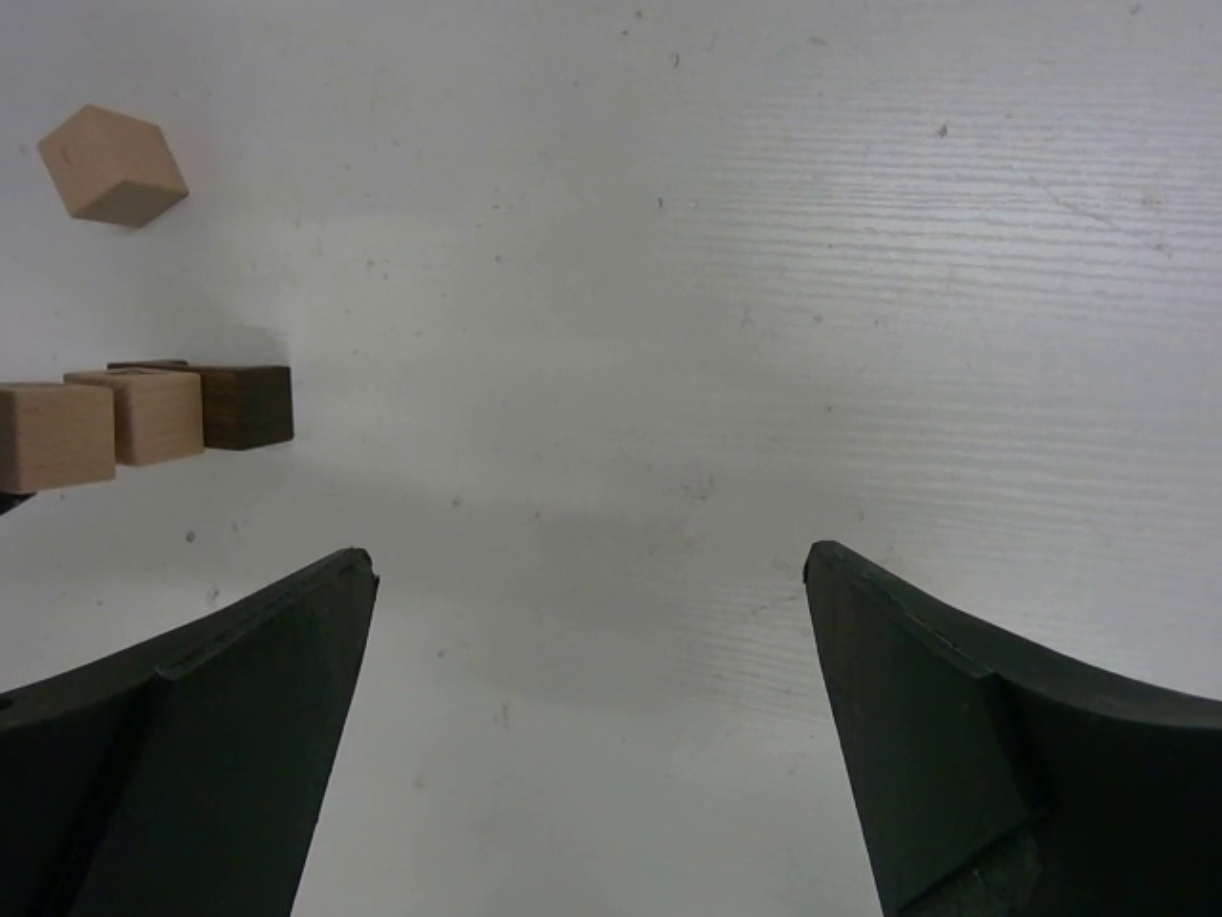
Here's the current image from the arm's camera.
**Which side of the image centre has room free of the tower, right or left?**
right

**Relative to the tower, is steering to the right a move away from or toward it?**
away from

